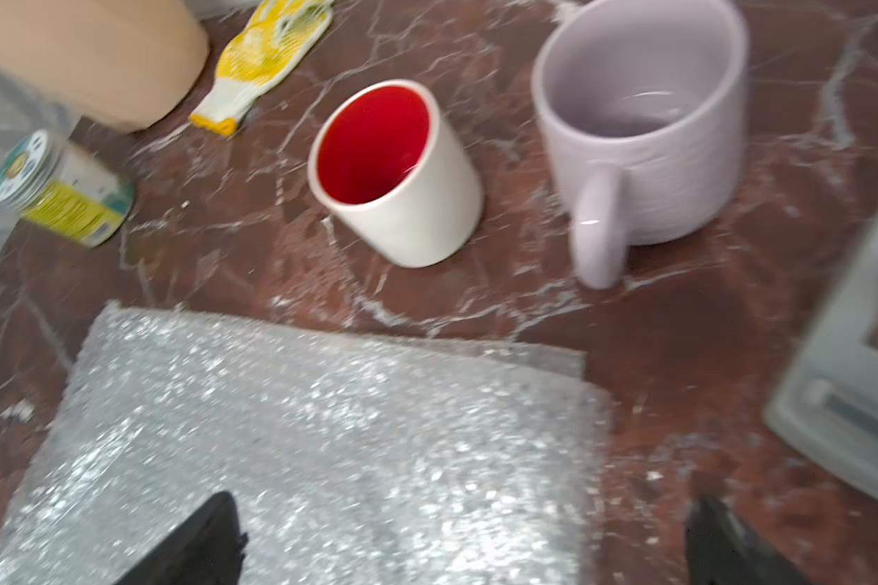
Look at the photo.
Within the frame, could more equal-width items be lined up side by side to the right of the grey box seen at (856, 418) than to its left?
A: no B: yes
A: no
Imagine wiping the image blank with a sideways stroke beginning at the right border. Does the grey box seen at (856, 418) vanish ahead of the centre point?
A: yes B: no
A: yes
